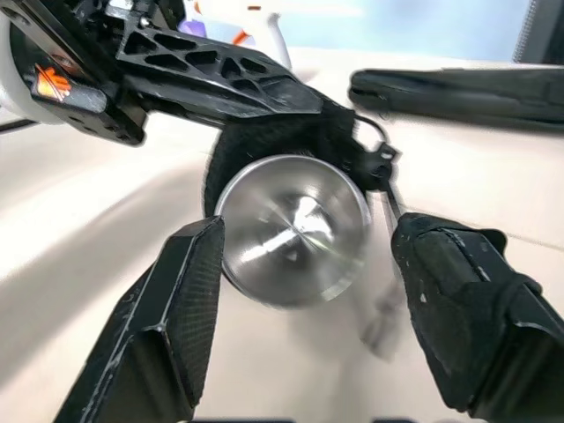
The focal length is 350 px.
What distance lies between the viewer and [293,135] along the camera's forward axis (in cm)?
12.7

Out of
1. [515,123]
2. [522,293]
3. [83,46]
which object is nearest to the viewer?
[522,293]

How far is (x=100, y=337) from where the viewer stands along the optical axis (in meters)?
0.06

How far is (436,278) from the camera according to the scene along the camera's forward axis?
7.0cm

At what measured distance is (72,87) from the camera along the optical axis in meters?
0.12

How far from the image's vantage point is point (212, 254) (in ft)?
0.28

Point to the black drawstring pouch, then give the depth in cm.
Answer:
(265,145), 12.7 cm

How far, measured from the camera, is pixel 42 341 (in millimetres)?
195

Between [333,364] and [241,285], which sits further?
[333,364]

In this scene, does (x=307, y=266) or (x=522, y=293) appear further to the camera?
(x=307, y=266)

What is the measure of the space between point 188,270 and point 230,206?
2.11 inches

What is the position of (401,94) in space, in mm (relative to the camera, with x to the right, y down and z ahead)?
(132, -126, 371)

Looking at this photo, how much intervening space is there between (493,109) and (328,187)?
30.5 centimetres

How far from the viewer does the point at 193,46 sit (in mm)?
119

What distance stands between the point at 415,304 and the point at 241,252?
6.2 cm

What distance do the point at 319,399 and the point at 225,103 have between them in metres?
0.13

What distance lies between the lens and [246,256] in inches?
4.87

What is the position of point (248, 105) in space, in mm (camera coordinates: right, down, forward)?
(-10, -36, 118)
